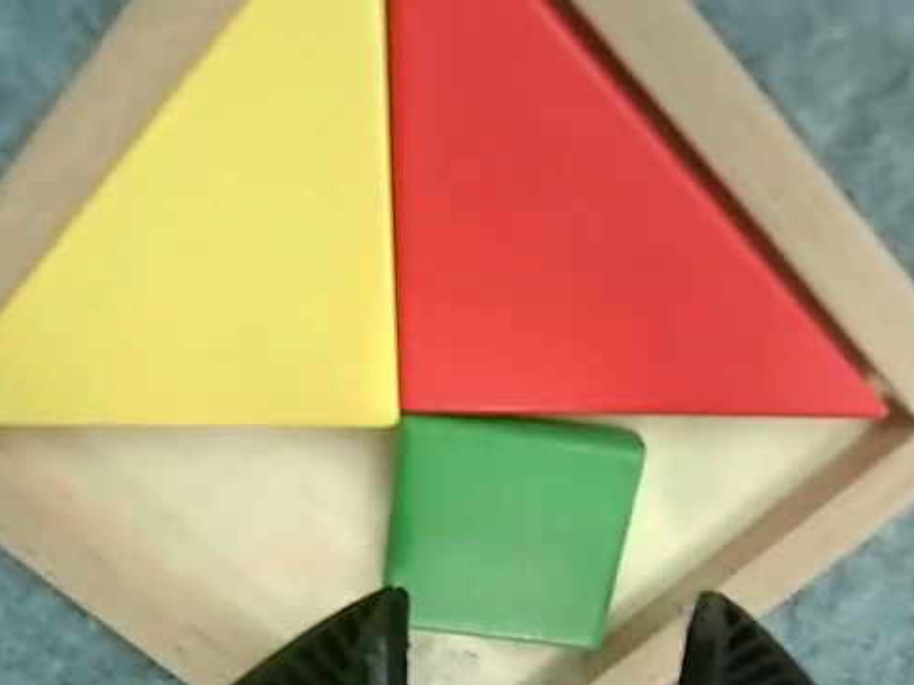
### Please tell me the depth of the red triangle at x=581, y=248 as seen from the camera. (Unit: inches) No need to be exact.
4 in

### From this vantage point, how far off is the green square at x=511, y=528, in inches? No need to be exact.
5 in

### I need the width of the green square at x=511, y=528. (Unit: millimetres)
35 mm

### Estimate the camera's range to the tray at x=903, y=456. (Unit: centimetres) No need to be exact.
12 cm

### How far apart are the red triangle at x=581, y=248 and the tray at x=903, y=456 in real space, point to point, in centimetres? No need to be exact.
6 cm

